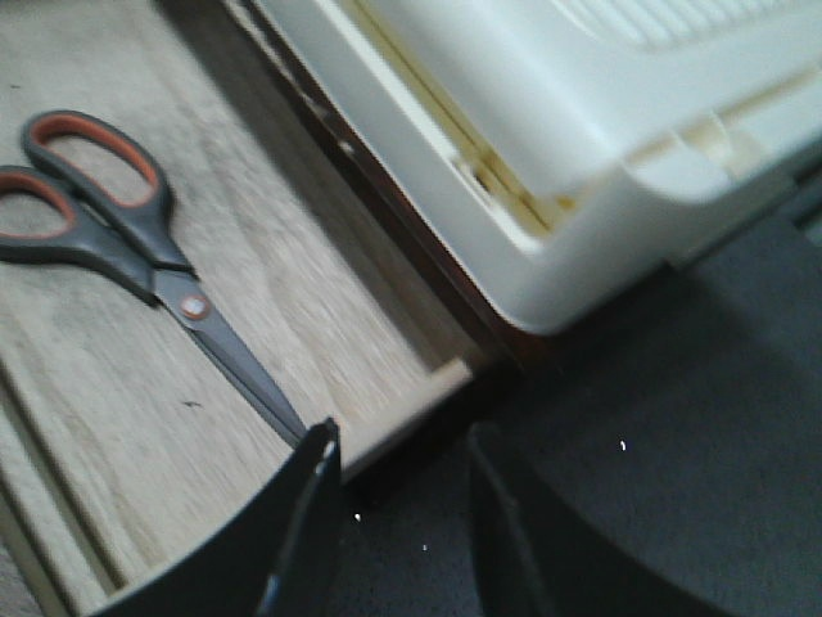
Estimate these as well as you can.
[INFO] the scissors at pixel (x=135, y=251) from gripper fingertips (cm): 19.8
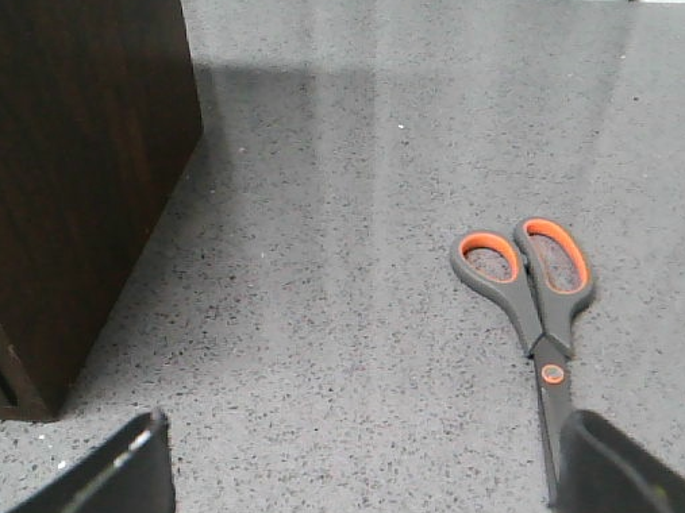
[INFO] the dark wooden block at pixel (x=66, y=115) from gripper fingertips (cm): 24.2
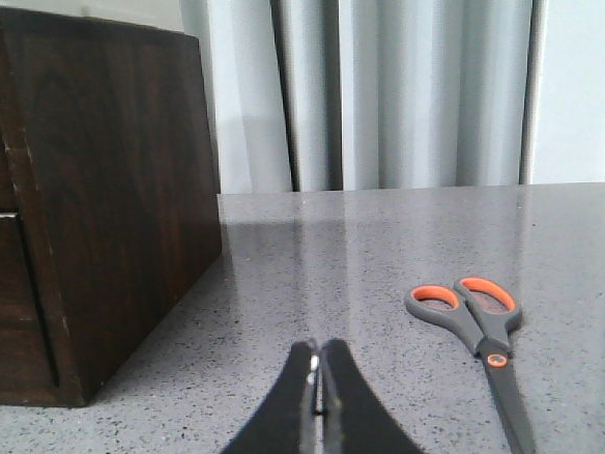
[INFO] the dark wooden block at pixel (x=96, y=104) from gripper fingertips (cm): 24.4
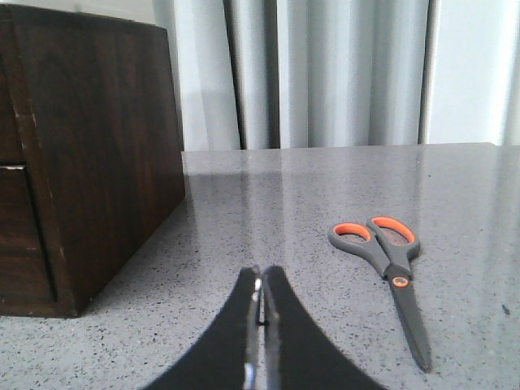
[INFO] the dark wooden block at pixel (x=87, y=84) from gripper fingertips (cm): 24.3
